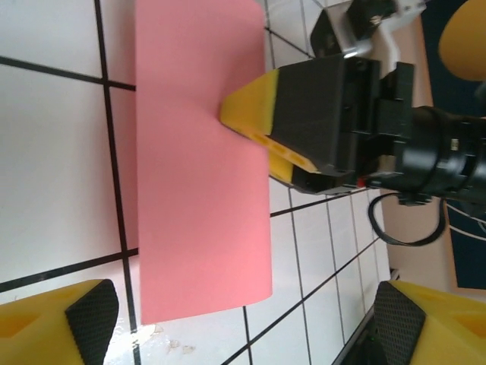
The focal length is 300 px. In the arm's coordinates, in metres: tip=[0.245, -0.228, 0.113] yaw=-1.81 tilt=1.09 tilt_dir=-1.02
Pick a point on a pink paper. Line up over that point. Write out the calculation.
Pink paper: pixel (203, 175)
Spot straight below the gripper: (86, 277)
Offset right in the picture ≈ 0.036 m
Offset up in the picture ≈ 0.055 m
Picture right, in the arm's axes = (cos(yaw), sin(yaw)) = (cos(-1.81), sin(-1.81)) = (-0.237, -0.972)
Picture up, in the arm's axes = (-sin(yaw), cos(yaw)) = (0.972, -0.237)
Move = offset right · picture right + offset up · picture up = 0.036 · (-0.237, -0.972) + 0.055 · (0.972, -0.237) = (0.045, -0.048) m
Goal = tip + move = (0.245, -0.228) + (0.045, -0.048) = (0.290, -0.276) m
Length of the move = √(0.045² + (-0.048)²) = 0.066 m
Lined up before the move (within 0.02 m)? 0.066 ≥ 0.02, so no
